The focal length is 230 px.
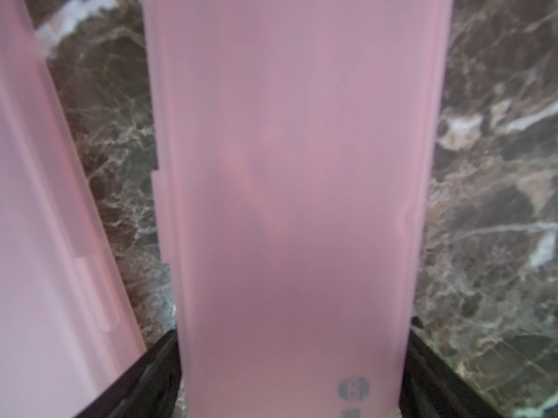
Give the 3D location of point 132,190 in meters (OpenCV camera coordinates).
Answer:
(-0.052, -0.006, 0.084)

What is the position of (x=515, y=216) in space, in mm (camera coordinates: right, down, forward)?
(88, 3, 86)

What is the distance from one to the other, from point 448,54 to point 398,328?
0.089 meters

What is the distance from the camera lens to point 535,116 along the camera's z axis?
0.258 ft

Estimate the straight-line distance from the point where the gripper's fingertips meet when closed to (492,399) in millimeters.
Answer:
98

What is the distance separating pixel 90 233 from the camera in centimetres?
8.8

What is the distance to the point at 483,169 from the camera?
0.082 metres

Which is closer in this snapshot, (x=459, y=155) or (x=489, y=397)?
(x=459, y=155)

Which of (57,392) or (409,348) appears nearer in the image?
(409,348)

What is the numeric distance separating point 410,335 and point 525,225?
0.058 metres

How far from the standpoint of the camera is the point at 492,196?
0.277ft

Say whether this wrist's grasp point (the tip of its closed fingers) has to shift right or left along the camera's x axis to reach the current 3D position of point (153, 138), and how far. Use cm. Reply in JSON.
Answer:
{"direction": "left", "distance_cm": 4.5}

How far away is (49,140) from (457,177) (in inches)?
5.62

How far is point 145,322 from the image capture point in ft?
0.314

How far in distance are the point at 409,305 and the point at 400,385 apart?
2.6 centimetres

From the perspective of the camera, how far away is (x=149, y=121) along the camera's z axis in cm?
8.0

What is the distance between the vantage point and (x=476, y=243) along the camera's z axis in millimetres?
88

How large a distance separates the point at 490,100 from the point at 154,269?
5.20 inches

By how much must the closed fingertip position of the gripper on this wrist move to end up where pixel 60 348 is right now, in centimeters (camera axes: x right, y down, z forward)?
(-9.3, 0.3, 0.3)

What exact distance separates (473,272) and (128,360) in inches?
5.68

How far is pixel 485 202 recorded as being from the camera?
8.5 cm

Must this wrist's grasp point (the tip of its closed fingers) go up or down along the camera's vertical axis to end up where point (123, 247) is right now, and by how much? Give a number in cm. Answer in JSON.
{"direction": "up", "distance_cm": 3.7}

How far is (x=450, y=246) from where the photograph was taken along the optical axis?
8.9cm

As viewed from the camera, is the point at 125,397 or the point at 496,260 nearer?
the point at 125,397

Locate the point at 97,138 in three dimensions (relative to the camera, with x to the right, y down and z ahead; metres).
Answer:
(-0.062, -0.022, 0.081)
